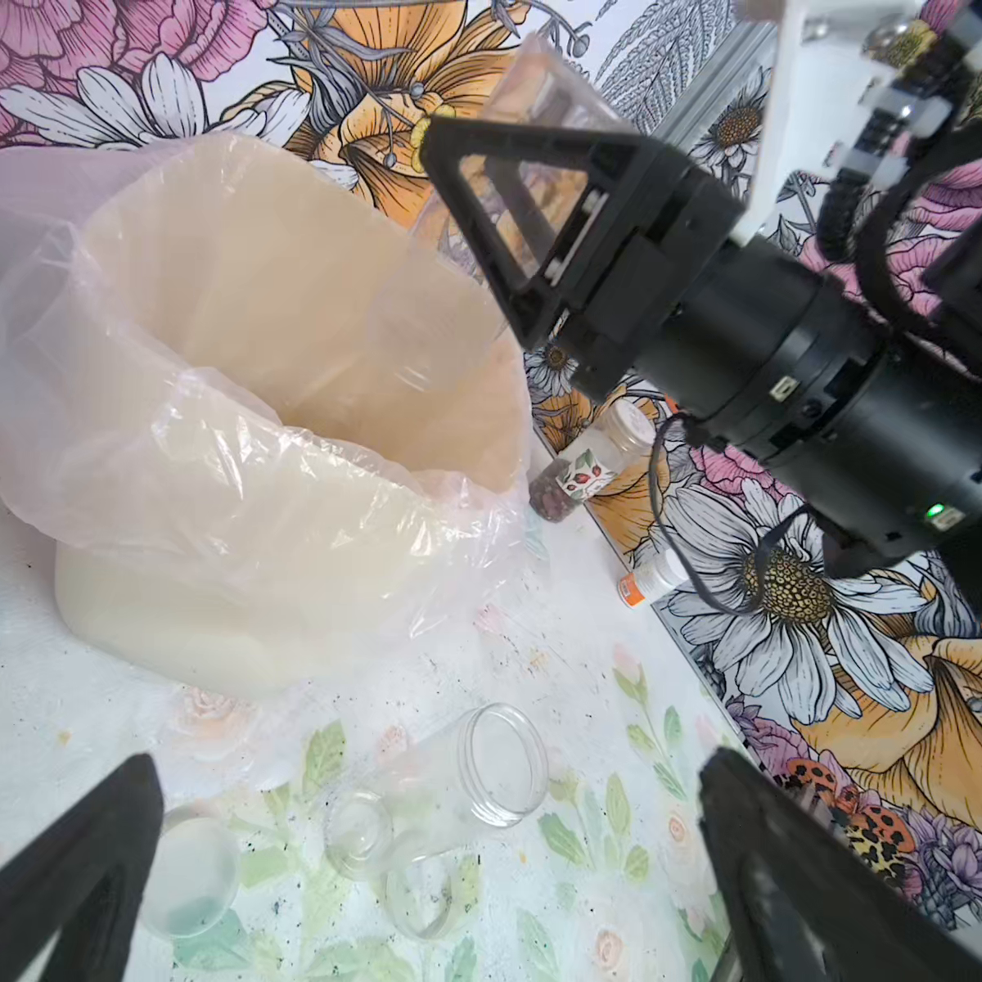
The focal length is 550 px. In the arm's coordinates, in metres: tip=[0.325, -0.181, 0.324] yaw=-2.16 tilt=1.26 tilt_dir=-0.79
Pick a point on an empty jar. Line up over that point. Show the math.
Empty jar: pixel (501, 774)
Spot straight below the gripper: (122, 938)
Offset right in the image ≈ 0.128 m
Offset up in the image ≈ 0.055 m
Image right, in the arm's axes = (cos(yaw), sin(yaw)) = (cos(-2.16), sin(-2.16)) = (-0.556, -0.831)
Image up, in the arm's axes = (-sin(yaw), cos(yaw)) = (0.831, -0.556)
Move = offset right * image right + offset up * image up = 0.128 * (-0.556, -0.831) + 0.055 * (0.831, -0.556) = (-0.025, -0.137) m
Target = tip + move = (0.325, -0.181) + (-0.025, -0.137) = (0.300, -0.318) m
Length of the move = sqrt((-0.025)^2 + (-0.137)^2) = 0.139 m
Already lined up (within 0.02 m)? 0.139 >= 0.02, so no
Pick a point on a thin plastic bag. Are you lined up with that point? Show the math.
Thin plastic bag: pixel (53, 281)
Spot straight below the gripper: (122, 938)
Offset right in the image ≈ -0.114 m
Offset up in the image ≈ 0.144 m
Image right, in the arm's axes = (cos(yaw), sin(yaw)) = (cos(-2.16), sin(-2.16)) = (-0.556, -0.831)
Image up, in the arm's axes = (-sin(yaw), cos(yaw)) = (0.831, -0.556)
Move = offset right * image right + offset up * image up = -0.114 * (-0.556, -0.831) + 0.144 * (0.831, -0.556) = (0.183, 0.015) m
Target = tip + move = (0.325, -0.181) + (0.183, 0.015) = (0.508, -0.166) m
Length of the move = sqrt(0.183^2 + 0.015^2) = 0.184 m
Lined up (within 0.02 m)? 0.184 >= 0.02, so no
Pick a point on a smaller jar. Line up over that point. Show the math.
Smaller jar: pixel (359, 831)
Spot straight below the gripper: (122, 938)
Offset right in the image ≈ 0.135 m
Offset up in the image ≈ 0.061 m
Image right, in the arm's axes = (cos(yaw), sin(yaw)) = (cos(-2.16), sin(-2.16)) = (-0.556, -0.831)
Image up, in the arm's axes = (-sin(yaw), cos(yaw)) = (0.831, -0.556)
Move = offset right * image right + offset up * image up = 0.135 * (-0.556, -0.831) + 0.061 * (0.831, -0.556) = (-0.024, -0.146) m
Target = tip + move = (0.325, -0.181) + (-0.024, -0.146) = (0.301, -0.327) m
Length of the move = sqrt((-0.024)^2 + (-0.146)^2) = 0.148 m
Already lined up (within 0.02 m)? 0.148 >= 0.02, so no
